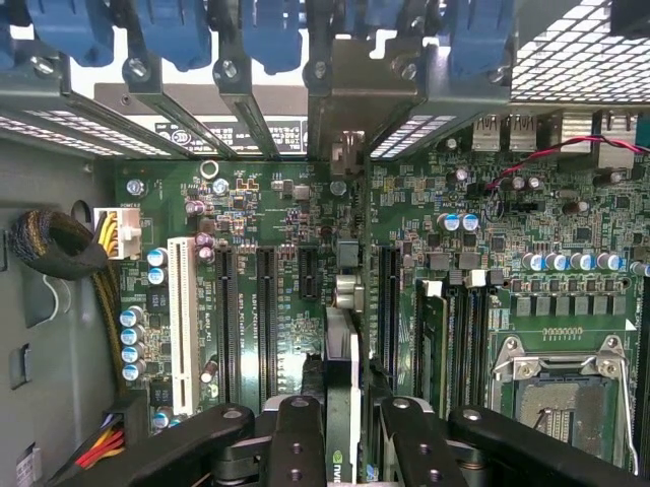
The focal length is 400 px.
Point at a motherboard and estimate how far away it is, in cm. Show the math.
Pixel: (500, 301)
Edges: (121, 290), (641, 313)
Apparent span = sqrt((641 - 121)**2 + (313 - 290)**2) = 521 px
Physical span ~ 27.6 cm
Distance = focal length * physical span / apparent span = 400 * 27.6 / 521 = 21.2 cm
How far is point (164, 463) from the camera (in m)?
0.079
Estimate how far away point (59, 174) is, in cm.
16.5
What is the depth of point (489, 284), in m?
0.192
